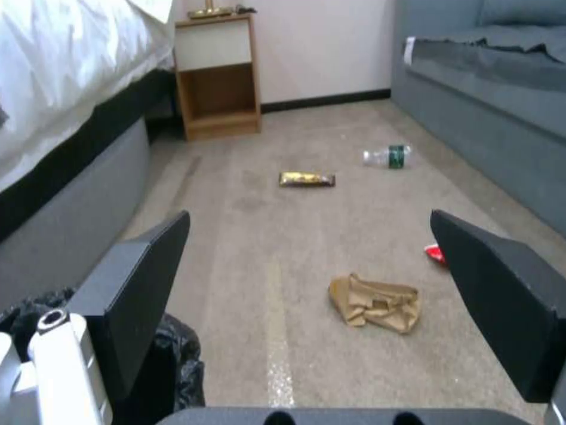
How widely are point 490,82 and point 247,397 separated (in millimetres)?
958

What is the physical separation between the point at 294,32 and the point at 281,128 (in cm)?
46.1

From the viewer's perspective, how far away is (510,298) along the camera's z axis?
0.088m

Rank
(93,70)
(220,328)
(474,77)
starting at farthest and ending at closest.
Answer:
(474,77) > (93,70) > (220,328)

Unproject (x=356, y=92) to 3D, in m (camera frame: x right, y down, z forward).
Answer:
(0.463, -0.563, 1.833)

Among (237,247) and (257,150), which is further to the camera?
(257,150)

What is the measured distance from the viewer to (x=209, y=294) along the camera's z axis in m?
0.682

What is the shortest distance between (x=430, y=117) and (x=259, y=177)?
31.54 inches

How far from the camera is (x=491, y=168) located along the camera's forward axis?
3.082ft

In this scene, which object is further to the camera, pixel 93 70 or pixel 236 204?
pixel 236 204

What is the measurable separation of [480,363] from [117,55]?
3.526 feet

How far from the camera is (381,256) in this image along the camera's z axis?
0.731 m

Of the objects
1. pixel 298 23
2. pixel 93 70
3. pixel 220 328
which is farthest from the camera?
pixel 298 23

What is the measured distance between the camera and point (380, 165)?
3.671ft

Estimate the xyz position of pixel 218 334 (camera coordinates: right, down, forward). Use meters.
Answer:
(-0.132, 0.186, 0.593)

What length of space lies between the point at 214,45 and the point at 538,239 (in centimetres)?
134.3

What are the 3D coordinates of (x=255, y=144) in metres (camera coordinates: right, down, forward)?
(-0.132, -0.246, 1.423)

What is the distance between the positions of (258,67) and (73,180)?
1228 mm

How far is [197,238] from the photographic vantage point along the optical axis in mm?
864

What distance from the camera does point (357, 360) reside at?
0.524m

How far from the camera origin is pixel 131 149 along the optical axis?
1.036m

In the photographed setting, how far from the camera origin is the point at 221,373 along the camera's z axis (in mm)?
527

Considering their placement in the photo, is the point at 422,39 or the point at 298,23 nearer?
the point at 422,39
